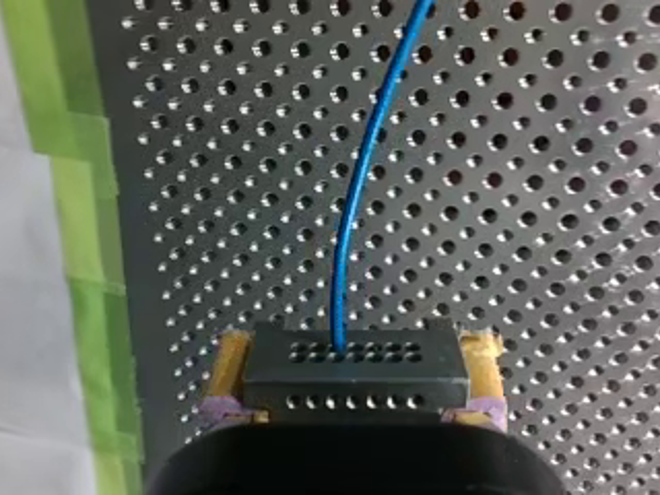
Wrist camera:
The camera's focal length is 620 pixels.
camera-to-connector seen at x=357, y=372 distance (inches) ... 4
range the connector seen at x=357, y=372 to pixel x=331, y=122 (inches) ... 9
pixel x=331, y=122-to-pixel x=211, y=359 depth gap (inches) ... 3
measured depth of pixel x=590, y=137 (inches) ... 12
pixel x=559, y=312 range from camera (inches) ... 13
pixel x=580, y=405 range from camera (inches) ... 14
